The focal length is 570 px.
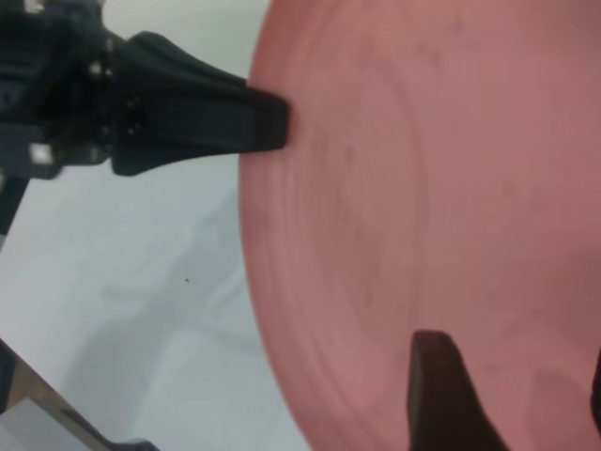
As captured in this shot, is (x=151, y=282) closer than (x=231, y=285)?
No

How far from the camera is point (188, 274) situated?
1.669ft

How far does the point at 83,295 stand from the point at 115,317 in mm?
70

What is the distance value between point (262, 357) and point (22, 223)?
477mm

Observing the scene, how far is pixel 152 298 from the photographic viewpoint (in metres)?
0.531

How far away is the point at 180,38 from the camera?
0.606 m

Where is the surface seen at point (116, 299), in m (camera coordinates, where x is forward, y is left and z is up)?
(0.565, 0.176, -0.068)

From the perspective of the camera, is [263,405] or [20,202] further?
[20,202]

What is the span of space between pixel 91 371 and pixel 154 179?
19.7cm

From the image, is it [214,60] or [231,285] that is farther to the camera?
[214,60]

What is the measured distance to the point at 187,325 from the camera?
1.605 ft

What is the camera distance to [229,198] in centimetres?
50.1

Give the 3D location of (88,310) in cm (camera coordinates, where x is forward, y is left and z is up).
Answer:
(59.1, 21.3, -8.3)

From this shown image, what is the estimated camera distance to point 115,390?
52.4cm

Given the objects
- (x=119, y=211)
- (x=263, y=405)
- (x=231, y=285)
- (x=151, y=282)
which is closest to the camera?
(x=263, y=405)

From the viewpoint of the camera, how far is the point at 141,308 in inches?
21.11

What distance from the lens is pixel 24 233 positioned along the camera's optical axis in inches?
29.03

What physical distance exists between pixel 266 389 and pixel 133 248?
0.765 feet

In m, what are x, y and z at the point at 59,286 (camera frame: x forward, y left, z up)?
(0.642, 0.263, -0.062)

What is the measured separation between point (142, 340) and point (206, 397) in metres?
0.104

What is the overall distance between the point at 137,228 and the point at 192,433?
0.726ft

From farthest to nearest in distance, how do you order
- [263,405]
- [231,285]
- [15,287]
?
[15,287] → [231,285] → [263,405]

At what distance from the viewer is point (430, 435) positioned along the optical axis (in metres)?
0.086
